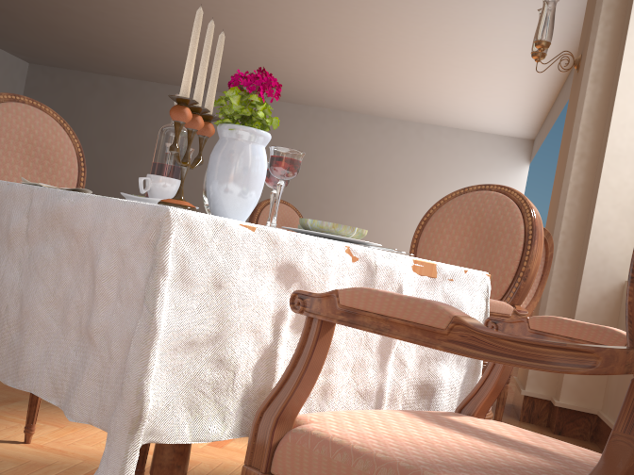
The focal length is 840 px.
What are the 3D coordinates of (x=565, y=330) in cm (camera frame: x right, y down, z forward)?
(40, 15, 133)

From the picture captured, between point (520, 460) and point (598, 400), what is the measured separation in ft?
10.4

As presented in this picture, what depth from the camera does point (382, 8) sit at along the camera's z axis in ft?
36.3

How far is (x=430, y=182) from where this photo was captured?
18.8 meters

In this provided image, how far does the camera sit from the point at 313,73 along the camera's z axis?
15.8m

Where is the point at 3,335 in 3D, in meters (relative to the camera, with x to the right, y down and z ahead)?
(-0.49, 0.15, 1.30)

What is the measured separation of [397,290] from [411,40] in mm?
11386

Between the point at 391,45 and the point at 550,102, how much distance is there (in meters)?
3.48

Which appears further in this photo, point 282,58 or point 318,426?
point 282,58

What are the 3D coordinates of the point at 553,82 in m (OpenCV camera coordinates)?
(3.72, -2.44, 13.26)

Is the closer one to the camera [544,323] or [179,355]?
[179,355]

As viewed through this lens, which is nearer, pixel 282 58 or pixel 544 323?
pixel 544 323

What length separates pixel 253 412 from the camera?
120 cm

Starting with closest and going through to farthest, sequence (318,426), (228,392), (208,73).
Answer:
1. (318,426)
2. (228,392)
3. (208,73)

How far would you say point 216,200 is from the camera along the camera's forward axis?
1514 millimetres

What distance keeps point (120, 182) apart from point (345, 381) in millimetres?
19342

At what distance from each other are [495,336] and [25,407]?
214cm

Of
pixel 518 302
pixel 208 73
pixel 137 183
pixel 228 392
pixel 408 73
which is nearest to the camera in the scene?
pixel 228 392

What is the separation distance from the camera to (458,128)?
18736 millimetres

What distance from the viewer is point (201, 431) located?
1123 mm

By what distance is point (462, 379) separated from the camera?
1.58m

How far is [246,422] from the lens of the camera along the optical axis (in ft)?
3.92

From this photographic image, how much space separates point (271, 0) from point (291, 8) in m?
0.36
